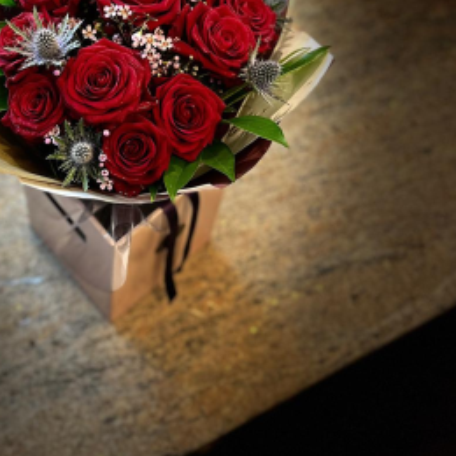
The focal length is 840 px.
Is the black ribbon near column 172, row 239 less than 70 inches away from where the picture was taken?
yes
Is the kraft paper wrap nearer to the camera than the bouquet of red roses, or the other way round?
The bouquet of red roses, I think.
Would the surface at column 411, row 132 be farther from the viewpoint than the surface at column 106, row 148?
yes
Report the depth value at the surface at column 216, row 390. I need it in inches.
36.2 inches from the camera.
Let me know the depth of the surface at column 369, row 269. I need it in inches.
Depth: 39.7 inches.
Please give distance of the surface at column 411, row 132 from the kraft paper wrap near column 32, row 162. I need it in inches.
They're about 23.5 inches apart.
